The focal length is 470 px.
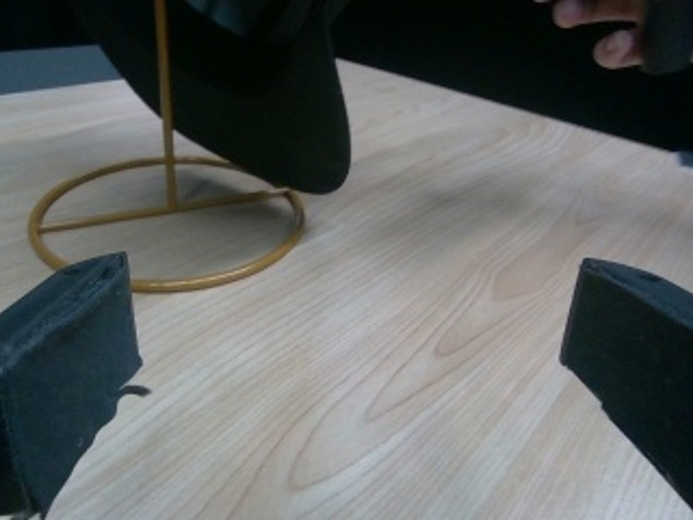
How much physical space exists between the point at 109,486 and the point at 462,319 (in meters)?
0.16

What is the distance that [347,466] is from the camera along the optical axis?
0.519 feet

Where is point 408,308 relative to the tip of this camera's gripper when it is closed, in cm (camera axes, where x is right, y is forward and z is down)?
(3.0, 12.0, 1.6)

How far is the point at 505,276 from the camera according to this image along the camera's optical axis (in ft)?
0.88

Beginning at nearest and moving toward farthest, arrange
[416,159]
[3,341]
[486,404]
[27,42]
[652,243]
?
1. [3,341]
2. [486,404]
3. [652,243]
4. [416,159]
5. [27,42]

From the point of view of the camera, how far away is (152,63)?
0.24 metres

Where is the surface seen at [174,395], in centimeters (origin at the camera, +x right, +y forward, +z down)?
(-6.5, 17.2, 5.1)

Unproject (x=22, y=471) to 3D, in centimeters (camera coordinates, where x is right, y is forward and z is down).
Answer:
(-4.3, 5.8, 2.8)

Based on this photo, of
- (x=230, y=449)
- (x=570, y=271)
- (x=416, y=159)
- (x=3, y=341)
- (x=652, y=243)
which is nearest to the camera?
(x=3, y=341)

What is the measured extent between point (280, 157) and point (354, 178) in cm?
11.3

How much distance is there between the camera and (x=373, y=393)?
18.6 cm

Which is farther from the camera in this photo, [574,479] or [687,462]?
[574,479]

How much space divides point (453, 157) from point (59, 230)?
0.31 meters

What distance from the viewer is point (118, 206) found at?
0.917 feet

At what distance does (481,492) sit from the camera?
0.16 m

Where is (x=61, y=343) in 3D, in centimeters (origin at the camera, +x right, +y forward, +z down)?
(-4.2, 6.6, 1.2)

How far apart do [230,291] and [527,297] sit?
0.15 metres

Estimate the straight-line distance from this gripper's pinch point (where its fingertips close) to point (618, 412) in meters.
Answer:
0.06

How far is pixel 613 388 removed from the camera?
0.08m

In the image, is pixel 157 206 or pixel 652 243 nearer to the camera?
pixel 157 206

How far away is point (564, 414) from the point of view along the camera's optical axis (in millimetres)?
191

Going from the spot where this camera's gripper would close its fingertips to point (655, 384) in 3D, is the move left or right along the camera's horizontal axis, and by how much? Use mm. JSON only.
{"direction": "right", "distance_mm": 47}

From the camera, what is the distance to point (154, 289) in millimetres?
217

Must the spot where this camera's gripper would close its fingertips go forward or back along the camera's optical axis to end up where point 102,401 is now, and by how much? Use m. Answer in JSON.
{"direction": "back", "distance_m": 0.035}

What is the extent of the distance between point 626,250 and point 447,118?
258 mm

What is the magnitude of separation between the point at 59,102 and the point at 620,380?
50.4cm

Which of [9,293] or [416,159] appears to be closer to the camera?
[9,293]
